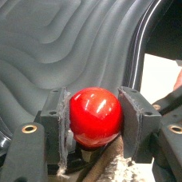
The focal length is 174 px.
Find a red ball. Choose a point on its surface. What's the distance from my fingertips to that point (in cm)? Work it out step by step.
Where the fingertips would meet: pixel (92, 99), depth ≈ 11.2 cm
Red ball: pixel (95, 117), depth ≈ 9.2 cm
Ahead = object depth - fingertip depth = 9.2 - 11.2 = -2.0 cm
Right of the fingertips ≈ 0.0 cm
Down from the fingertips ≈ 1.0 cm
Distance = √(ahead² + right² + down²) = √((-2.0)² + 0.0² + 1.0²) = 2.2 cm
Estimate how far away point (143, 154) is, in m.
0.081
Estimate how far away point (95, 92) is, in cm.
10.1
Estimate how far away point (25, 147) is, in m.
0.062
